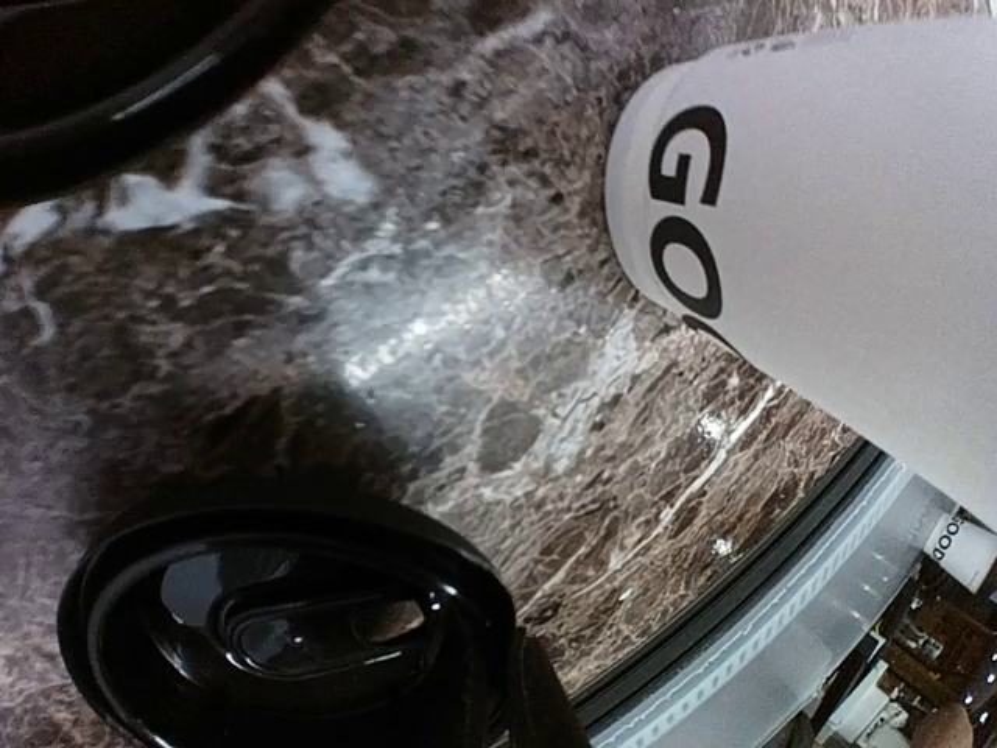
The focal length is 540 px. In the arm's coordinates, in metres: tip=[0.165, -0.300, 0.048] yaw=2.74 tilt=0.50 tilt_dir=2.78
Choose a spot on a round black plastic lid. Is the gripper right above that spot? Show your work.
Round black plastic lid: pixel (281, 639)
Where the gripper would land: (430, 562)
Gap right in the picture ≈ -0.038 m
Gap up in the picture ≈ -0.003 m
Picture right, in the arm's axes = (cos(yaw), sin(yaw)) = (cos(2.74), sin(2.74)) = (-0.920, 0.391)
Picture up, in the arm's axes = (-sin(yaw), cos(yaw)) = (-0.391, -0.920)
Move = gap right * picture right + gap up * picture up = -0.038 * (-0.920, 0.391) + (-0.003) * (-0.391, -0.920) = (0.036, -0.012) m
Target = tip + move = (0.165, -0.300) + (0.036, -0.012) = (0.201, -0.312) m
Length of the move = sqrt(0.036^2 + (-0.012)^2) = 0.038 m
Lined up (within 0.02 m)? 0.038 >= 0.02, so no
